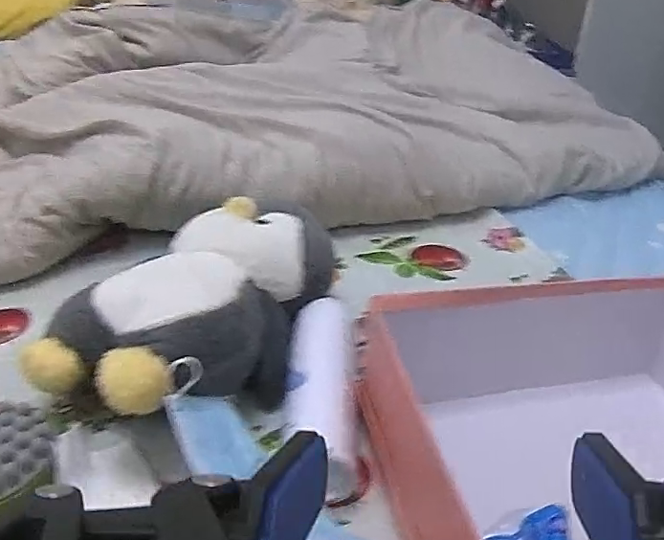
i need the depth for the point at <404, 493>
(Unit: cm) It's about 50.7 cm away.
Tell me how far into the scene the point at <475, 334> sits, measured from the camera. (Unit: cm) Depth: 61.4 cm.
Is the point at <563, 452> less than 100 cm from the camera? yes
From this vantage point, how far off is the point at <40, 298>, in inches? Its depth is about 28.3 in.
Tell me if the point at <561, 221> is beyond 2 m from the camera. no
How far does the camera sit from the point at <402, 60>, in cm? Estimated at 128.6 cm.
